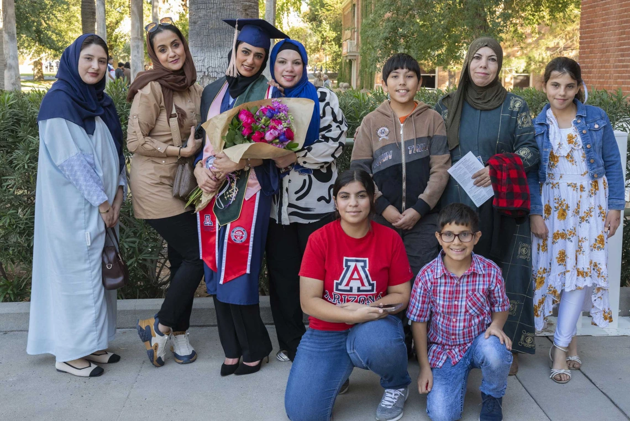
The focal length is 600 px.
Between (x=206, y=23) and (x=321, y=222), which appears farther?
(x=206, y=23)

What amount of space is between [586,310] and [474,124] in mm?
1495

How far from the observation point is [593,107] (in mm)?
3588

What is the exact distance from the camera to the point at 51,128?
11.0 feet

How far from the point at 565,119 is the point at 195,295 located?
3.12 metres

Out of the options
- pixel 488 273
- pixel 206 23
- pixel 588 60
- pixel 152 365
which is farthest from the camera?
pixel 588 60

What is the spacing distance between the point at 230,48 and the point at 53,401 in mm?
2900

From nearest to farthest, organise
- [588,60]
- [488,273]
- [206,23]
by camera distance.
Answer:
[488,273] → [206,23] → [588,60]

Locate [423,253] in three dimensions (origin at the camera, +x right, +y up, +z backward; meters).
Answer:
(0.65, -0.26, -3.59)

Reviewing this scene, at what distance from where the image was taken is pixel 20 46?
110ft

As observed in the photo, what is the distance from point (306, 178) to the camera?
353 centimetres

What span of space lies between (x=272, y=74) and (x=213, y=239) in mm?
1032

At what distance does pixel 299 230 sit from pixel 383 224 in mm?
514

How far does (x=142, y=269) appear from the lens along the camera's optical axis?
15.5ft

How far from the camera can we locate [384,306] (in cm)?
315

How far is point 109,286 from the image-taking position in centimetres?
360

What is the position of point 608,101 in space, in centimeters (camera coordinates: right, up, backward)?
(240, 89, -488)

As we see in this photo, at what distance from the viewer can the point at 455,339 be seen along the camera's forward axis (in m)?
3.19

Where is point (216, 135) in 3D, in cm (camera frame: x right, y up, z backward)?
(-54, 41, -328)

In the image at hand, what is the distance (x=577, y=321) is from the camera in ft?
12.1

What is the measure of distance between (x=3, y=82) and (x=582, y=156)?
49.8 feet

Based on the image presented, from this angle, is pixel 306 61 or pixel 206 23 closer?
pixel 306 61

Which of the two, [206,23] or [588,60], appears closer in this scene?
[206,23]
